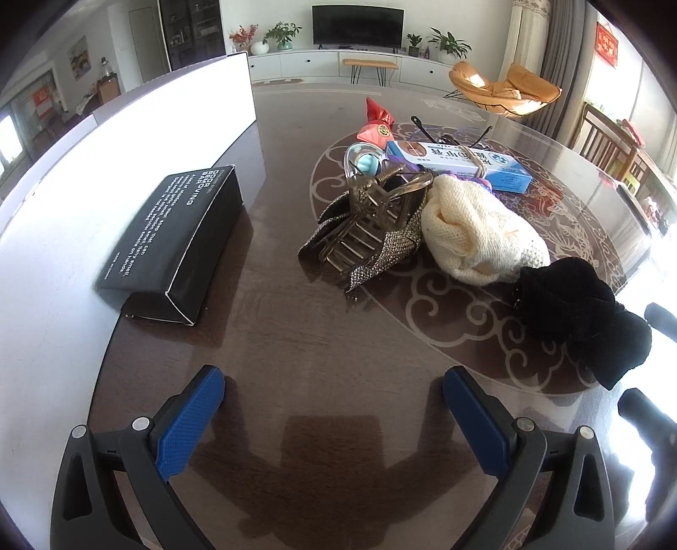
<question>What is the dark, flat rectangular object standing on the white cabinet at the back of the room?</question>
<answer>A television</answer>
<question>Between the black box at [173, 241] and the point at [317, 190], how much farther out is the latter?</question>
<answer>0.074 m</answer>
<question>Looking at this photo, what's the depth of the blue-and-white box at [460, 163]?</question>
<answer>0.184 m</answer>
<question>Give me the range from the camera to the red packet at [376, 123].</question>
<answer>0.216 m</answer>
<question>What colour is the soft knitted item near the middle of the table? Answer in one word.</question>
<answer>Cream</answer>
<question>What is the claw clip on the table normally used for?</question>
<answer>It is used to hold hair in place.</answer>
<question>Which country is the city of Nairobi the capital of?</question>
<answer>Nairobi is the capital of Kenya.</answer>
